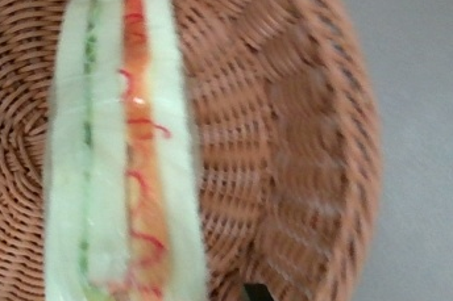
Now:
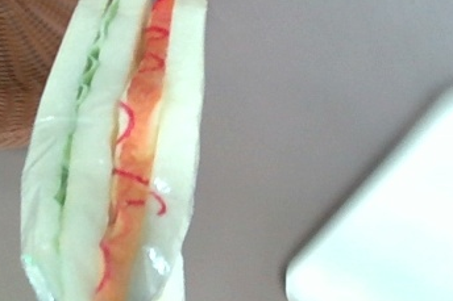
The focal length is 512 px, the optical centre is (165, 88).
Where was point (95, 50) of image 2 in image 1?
moved
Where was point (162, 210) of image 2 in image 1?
moved
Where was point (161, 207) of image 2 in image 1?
moved
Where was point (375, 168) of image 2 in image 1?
out of view
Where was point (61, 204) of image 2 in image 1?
moved
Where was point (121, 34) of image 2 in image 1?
moved
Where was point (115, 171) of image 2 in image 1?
moved
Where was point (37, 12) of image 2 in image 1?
hidden
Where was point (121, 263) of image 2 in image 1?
moved
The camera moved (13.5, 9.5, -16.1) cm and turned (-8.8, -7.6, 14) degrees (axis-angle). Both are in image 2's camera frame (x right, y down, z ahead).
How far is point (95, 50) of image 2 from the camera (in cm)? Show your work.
Match in image 1: it moved, so can't triangulate
Depth by eye: about 15.1 cm
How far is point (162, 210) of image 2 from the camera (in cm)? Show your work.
Match in image 1: it moved, so can't triangulate
Depth by eye: about 12.8 cm
